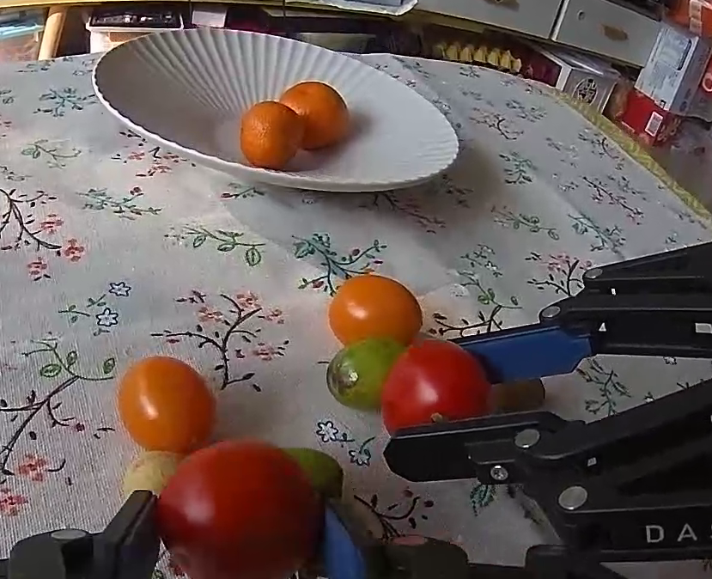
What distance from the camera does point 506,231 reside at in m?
0.372

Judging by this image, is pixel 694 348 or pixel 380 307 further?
pixel 380 307

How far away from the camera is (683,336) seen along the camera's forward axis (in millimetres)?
183

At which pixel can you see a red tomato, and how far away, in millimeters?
(240, 517), 131 millimeters

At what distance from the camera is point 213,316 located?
0.255 meters

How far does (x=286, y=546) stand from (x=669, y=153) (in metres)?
2.092

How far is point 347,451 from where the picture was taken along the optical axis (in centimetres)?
22.2

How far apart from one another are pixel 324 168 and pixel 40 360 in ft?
0.653

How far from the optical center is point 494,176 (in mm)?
424

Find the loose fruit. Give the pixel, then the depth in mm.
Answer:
[165,401], 188 mm

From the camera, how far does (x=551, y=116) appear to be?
573 mm

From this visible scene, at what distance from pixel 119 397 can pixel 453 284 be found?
6.69 inches

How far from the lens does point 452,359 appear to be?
196mm

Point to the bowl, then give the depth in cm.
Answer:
(172, 92), 36.0 cm

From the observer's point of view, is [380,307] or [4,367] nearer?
[4,367]

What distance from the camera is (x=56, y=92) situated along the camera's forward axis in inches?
14.70

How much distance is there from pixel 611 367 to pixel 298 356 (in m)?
0.158

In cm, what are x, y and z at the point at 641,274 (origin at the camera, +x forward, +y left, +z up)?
(20.7, -9.9, 0.7)

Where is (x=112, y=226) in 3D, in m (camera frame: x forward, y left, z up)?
(0.272, 0.107, 0.030)

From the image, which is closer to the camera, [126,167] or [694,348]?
[694,348]
